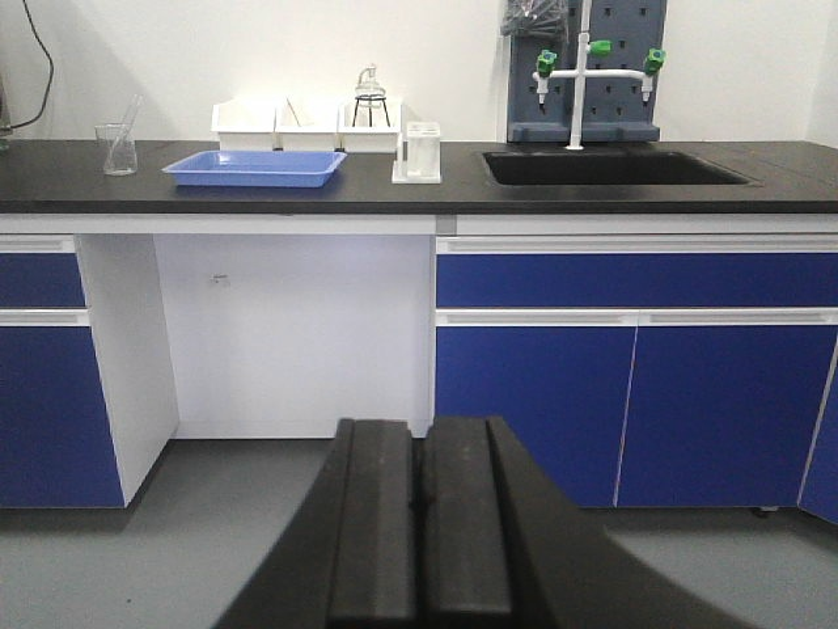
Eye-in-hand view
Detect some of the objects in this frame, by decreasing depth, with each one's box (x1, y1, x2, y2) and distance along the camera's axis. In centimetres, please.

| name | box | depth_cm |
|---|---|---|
| white storage bin | [275, 97, 338, 151] | 184.3 |
| blue pegboard drying rack | [507, 0, 666, 143] | 179.8 |
| white storage bin | [211, 98, 276, 151] | 177.3 |
| black sink | [483, 149, 749, 186] | 165.8 |
| white storage bin | [339, 98, 402, 153] | 162.2 |
| blue plastic tray | [162, 151, 346, 187] | 143.2 |
| blue cabinet | [0, 326, 124, 507] | 136.1 |
| glass beaker | [94, 123, 137, 176] | 134.0 |
| blue cabinet | [618, 325, 835, 506] | 133.6 |
| blue cabinet | [436, 326, 634, 506] | 131.2 |
| white plastic box | [392, 121, 441, 183] | 130.9 |

